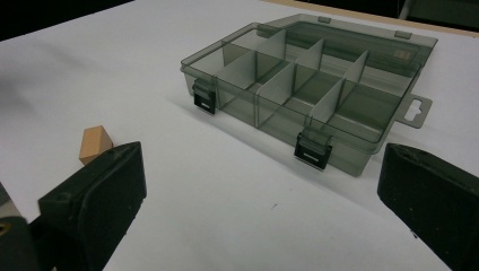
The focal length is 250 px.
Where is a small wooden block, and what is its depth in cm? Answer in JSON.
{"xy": [97, 143], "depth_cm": 19.6}
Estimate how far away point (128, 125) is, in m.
0.25
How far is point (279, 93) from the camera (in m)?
0.24
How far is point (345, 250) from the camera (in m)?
0.15
